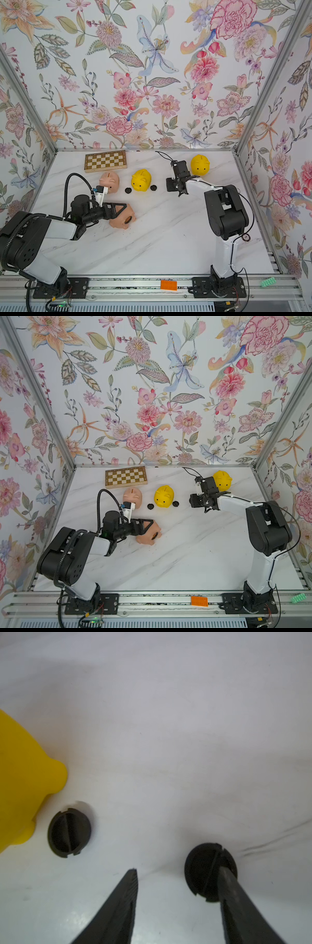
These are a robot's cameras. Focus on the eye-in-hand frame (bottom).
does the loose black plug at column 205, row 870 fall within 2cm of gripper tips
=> no
